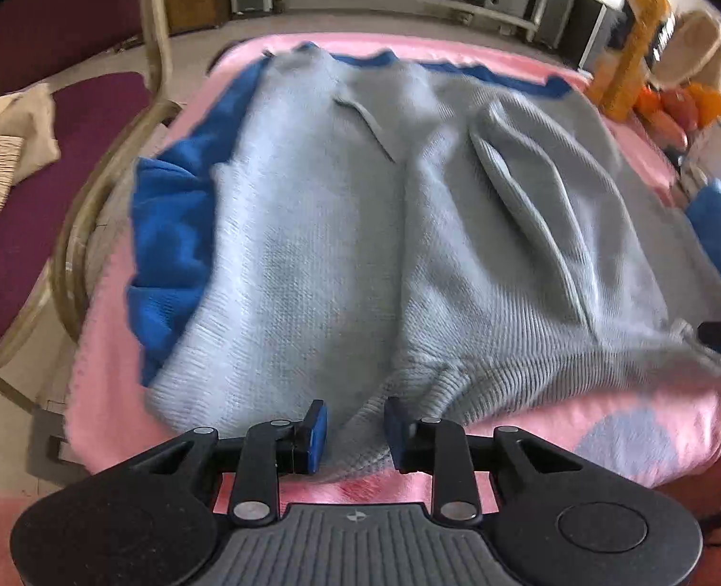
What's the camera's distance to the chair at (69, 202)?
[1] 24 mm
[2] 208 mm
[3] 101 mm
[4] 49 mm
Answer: 2
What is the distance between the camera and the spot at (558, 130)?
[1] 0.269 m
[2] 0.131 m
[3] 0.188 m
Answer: 1
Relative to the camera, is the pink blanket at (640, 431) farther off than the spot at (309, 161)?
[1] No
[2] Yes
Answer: 1
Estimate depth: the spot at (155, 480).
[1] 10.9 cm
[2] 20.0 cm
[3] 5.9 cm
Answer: 3
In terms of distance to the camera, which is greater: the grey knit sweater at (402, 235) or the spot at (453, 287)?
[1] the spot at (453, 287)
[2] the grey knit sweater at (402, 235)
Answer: 2
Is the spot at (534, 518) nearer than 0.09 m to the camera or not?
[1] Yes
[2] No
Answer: 1
